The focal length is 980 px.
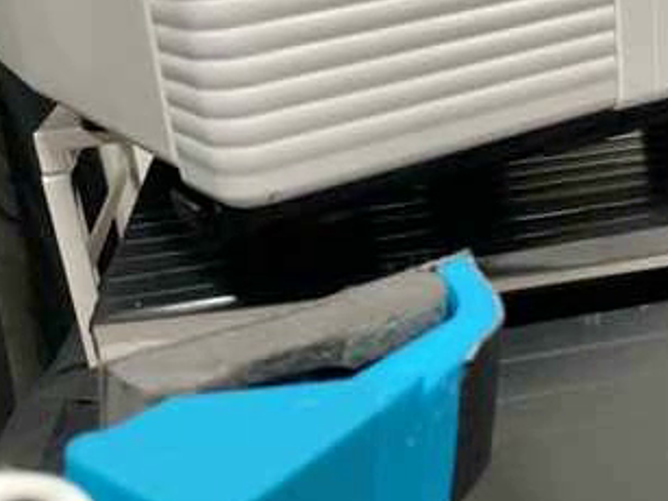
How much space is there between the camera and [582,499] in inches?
9.49

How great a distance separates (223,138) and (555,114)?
0.123m

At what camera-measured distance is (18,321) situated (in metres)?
1.005

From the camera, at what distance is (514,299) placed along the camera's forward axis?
0.368 metres

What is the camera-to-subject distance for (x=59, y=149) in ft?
1.564

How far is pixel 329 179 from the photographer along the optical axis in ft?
1.035

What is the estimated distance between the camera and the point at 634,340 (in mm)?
303

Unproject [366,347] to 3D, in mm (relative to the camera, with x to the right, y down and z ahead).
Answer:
(4, 13, 134)

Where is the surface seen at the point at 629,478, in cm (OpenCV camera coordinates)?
(7.2, 5.5, 24.6)

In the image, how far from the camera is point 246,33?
0.292 m

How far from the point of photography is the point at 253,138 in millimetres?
303

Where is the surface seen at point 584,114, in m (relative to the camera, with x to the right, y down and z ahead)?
(0.091, -0.049, 0.353)

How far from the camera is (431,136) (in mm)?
323
